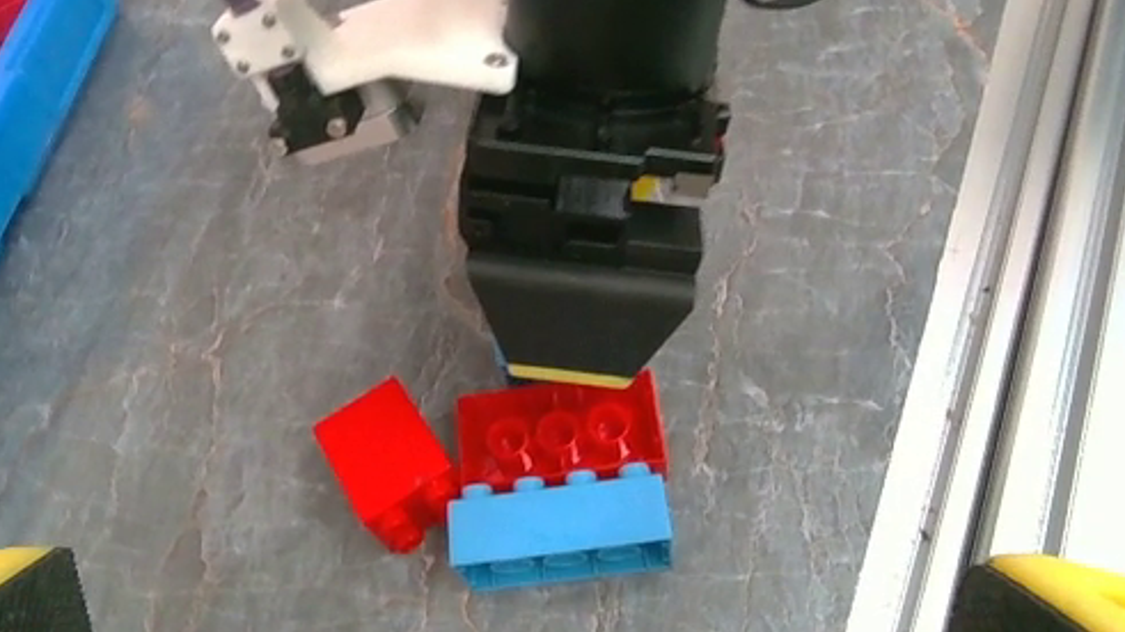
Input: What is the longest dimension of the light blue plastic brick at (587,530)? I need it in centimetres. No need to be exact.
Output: 6 centimetres
